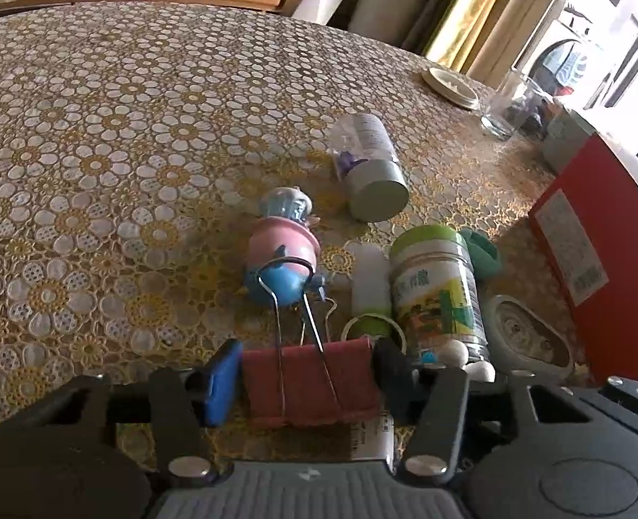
the point at x=421, y=47 distance from lens: 152.6 centimetres.
farther one between the point at x=212, y=238 and the point at x=152, y=50: The point at x=152, y=50.
lens-to-point at x=583, y=79 distance: 181.3 centimetres.
the point at x=261, y=237 distance to camera: 18.2 centimetres.
the point at x=152, y=50 to the point at x=212, y=238 straight line: 22.2 centimetres.
